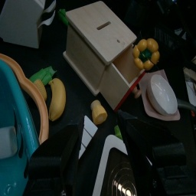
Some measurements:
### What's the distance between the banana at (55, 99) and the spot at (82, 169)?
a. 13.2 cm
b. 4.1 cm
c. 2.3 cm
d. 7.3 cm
a

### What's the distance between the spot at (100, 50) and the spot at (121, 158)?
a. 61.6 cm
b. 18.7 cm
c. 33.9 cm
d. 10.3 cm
b

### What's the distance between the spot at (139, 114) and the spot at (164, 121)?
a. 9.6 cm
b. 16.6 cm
a

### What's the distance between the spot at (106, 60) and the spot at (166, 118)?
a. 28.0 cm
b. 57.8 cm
a

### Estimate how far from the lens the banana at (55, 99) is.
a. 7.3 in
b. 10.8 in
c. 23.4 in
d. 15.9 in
b

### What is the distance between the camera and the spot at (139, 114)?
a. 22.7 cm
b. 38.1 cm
b

